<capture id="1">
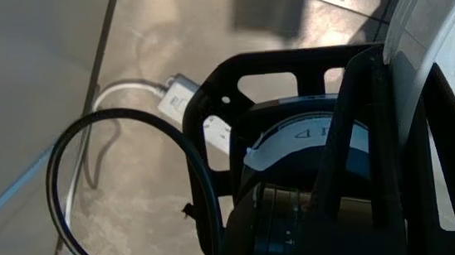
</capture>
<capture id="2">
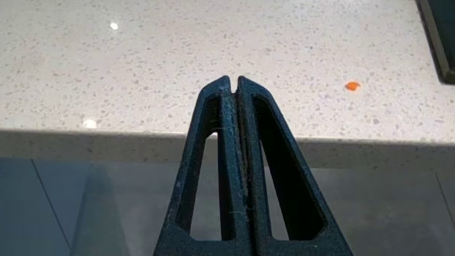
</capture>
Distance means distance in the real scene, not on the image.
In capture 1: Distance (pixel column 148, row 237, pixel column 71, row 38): 402 mm
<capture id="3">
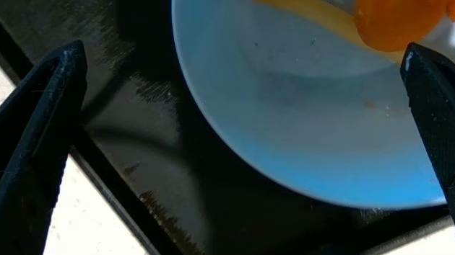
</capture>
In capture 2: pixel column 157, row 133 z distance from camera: 340 mm
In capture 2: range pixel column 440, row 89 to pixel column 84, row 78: 277 mm
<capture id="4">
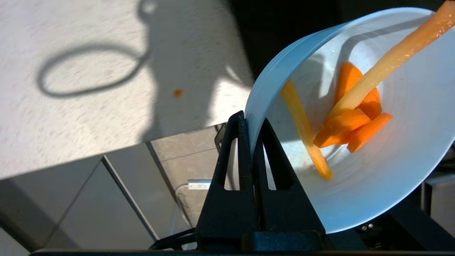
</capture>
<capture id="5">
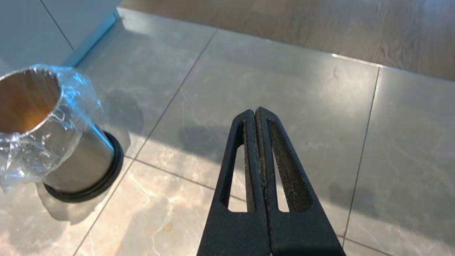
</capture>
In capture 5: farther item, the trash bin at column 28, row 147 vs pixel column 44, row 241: pixel column 44, row 241
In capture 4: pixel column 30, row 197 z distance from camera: 489 mm
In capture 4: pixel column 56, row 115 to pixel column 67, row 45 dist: 85 mm
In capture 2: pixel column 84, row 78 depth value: 369 mm
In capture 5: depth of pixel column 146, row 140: 816 mm
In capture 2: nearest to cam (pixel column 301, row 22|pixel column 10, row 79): pixel column 10, row 79
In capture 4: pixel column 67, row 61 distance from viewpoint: 233 mm
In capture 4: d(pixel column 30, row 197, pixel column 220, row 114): 487 mm
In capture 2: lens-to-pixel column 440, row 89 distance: 382 mm
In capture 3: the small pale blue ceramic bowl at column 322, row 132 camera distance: 174 mm
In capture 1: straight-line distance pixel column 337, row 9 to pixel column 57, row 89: 369 mm
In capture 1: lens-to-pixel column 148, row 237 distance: 912 mm
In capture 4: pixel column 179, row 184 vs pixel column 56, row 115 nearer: pixel column 56, row 115
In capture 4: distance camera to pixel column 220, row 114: 275 mm
